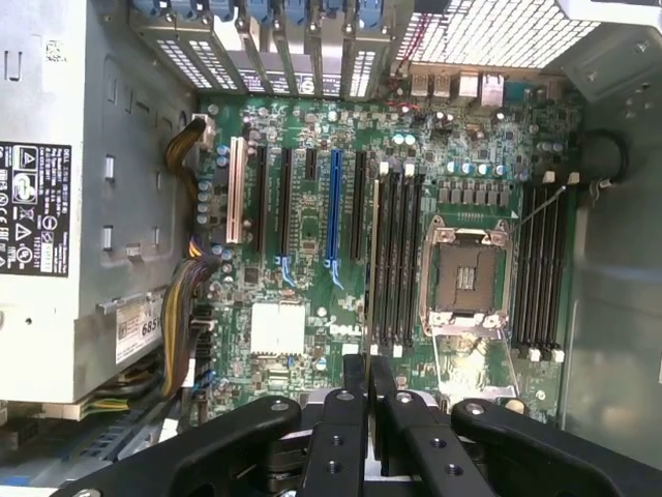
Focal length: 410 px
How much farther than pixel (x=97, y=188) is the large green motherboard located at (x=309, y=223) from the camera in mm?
The large green motherboard located at (x=309, y=223) is farther by 133 millimetres.
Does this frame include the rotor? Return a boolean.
false
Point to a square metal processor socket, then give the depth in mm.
(x=464, y=273), 344 millimetres
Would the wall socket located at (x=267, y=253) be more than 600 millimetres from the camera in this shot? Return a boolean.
I can't tell, because I don't see any wall socket.
